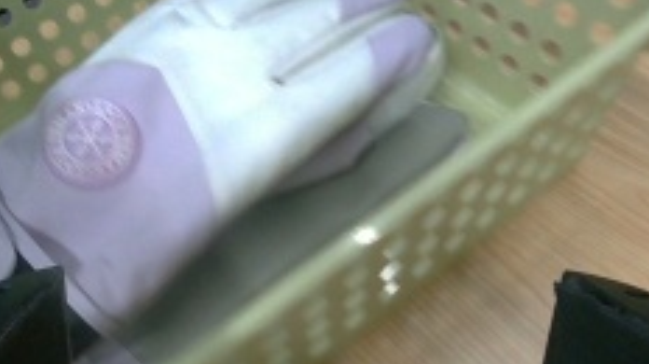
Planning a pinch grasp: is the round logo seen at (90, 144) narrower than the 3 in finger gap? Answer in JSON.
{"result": true}
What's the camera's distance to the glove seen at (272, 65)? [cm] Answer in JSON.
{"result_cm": 19}
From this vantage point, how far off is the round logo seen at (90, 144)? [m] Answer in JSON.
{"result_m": 0.19}
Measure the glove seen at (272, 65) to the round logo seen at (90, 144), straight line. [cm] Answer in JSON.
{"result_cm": 6}
